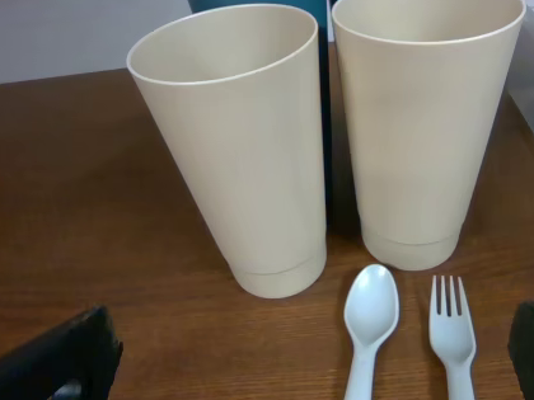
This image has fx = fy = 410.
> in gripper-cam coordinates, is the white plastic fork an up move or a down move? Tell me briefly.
Needs to go down.
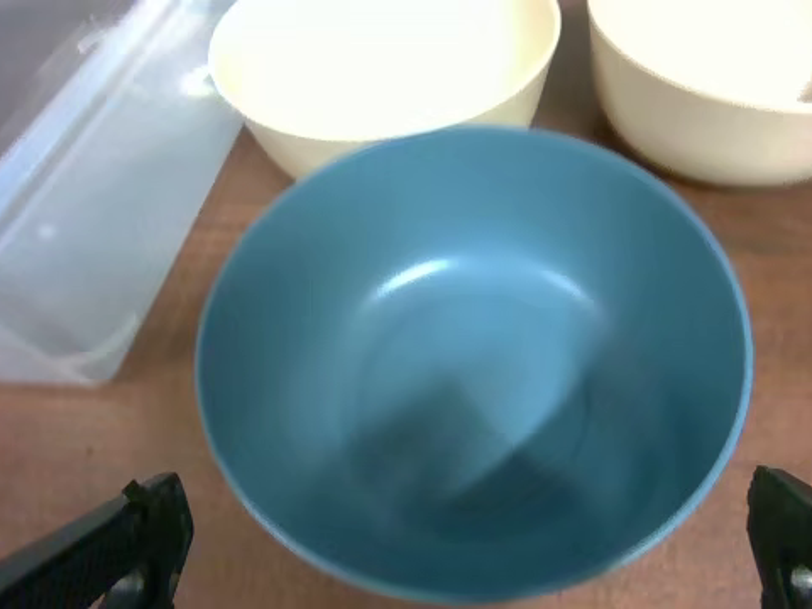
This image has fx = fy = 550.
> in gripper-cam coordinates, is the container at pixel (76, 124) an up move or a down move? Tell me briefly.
Needs to go up.
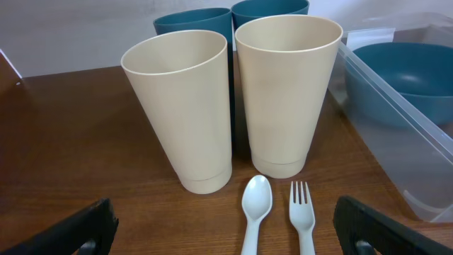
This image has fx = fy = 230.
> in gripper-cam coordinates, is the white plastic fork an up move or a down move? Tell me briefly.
Needs to go down.
